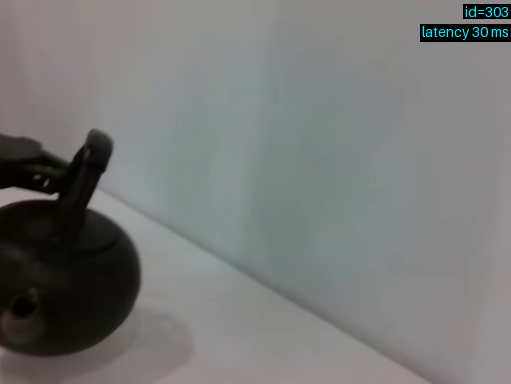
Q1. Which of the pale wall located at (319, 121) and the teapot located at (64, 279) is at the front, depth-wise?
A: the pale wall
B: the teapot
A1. B

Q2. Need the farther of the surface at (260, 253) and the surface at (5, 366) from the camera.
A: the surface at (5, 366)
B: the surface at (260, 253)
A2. B

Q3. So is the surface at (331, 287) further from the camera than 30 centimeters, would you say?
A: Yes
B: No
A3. A

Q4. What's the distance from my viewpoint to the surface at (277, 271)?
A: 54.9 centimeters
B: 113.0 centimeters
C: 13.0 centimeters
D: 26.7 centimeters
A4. A

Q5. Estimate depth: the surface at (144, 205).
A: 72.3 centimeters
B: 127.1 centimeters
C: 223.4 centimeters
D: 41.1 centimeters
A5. A

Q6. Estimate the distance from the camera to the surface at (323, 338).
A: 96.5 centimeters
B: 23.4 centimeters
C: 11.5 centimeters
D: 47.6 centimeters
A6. D

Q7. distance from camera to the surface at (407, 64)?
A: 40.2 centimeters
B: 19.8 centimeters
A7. A

